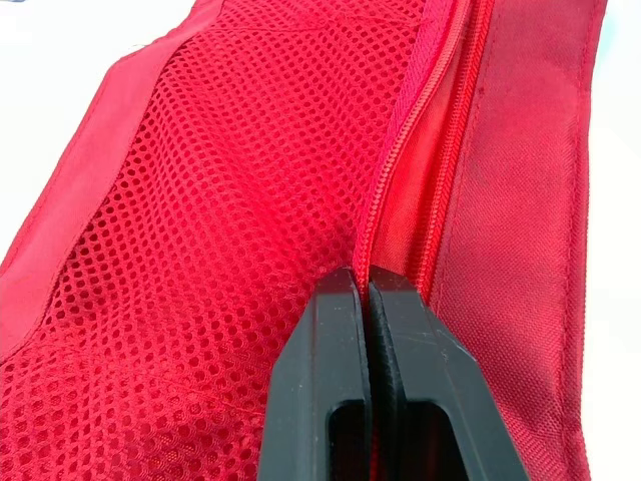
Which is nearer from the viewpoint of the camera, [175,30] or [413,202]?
[413,202]

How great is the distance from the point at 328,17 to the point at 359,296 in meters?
0.117

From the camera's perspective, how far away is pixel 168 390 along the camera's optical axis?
9.8 centimetres

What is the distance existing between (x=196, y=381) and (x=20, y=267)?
87 mm

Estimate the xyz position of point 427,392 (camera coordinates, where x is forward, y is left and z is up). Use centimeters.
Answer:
(5.7, -1.5, -2.2)

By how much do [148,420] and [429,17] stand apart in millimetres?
142

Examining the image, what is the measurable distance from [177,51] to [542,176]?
14.3 centimetres

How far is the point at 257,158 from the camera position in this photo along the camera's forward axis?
130 mm

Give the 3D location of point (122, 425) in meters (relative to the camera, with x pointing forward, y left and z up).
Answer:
(0.096, 0.050, -0.045)

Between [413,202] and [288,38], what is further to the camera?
[288,38]

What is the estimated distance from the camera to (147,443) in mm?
92

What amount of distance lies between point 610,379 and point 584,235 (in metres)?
0.033

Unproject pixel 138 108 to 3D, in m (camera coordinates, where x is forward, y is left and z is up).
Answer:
(0.153, 0.073, 0.054)

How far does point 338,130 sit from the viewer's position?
4.94 inches

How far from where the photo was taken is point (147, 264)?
122 millimetres

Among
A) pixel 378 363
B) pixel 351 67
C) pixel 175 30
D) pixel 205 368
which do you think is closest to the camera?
pixel 378 363

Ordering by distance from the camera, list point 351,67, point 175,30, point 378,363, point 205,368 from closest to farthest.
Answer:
1. point 378,363
2. point 205,368
3. point 351,67
4. point 175,30

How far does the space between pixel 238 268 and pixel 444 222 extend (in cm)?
5.6

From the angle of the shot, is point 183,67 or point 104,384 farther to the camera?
point 183,67

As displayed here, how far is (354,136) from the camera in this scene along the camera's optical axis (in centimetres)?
12.1

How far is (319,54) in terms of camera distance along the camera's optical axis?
14.1cm

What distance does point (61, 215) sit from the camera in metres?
0.141

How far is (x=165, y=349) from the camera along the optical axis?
0.105 meters
